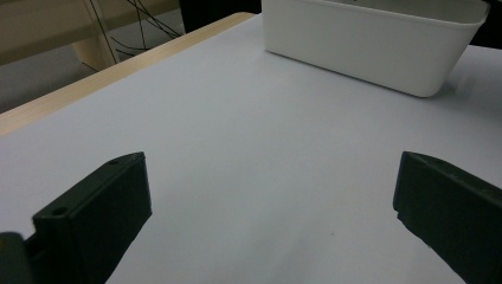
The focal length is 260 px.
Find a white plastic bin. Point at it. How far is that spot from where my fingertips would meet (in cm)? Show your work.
Where the fingertips would meet: pixel (272, 159), depth ~ 11.4 cm
White plastic bin: pixel (392, 43), depth ~ 30.2 cm
Ahead = object depth - fingertip depth = 30.2 - 11.4 = 18.8 cm
Right of the fingertips ~ 15.8 cm
Down from the fingertips ~ -12.5 cm
Distance = sqrt(ahead**2 + right**2 + down**2) = sqrt(18.8**2 + 15.8**2 + (-12.5)**2) = 27.6 cm
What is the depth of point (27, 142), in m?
0.281
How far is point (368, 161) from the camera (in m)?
0.257
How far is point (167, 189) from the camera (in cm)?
23.4
